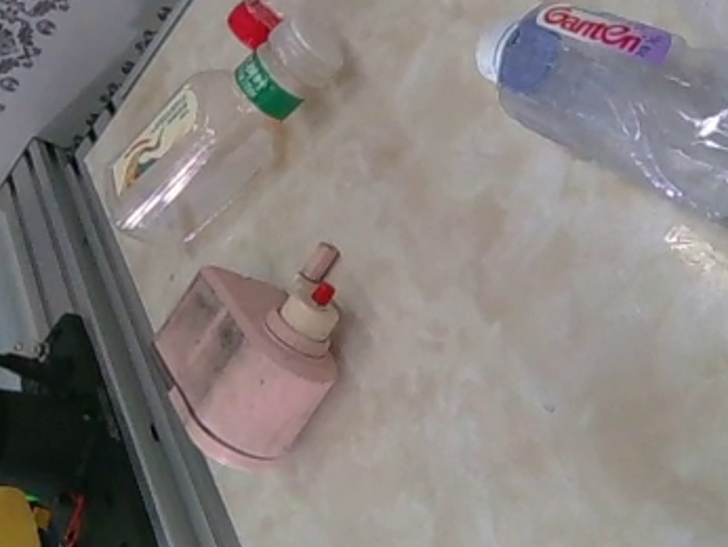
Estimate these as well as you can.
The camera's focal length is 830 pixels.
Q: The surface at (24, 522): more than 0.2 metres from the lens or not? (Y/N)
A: N
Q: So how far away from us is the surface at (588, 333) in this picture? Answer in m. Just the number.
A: 0.328
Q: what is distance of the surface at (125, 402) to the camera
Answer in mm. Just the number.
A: 542
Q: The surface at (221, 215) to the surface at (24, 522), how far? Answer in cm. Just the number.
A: 43.0
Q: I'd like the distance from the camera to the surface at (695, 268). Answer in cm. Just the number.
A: 30.4
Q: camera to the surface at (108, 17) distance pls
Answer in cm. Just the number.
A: 70.7
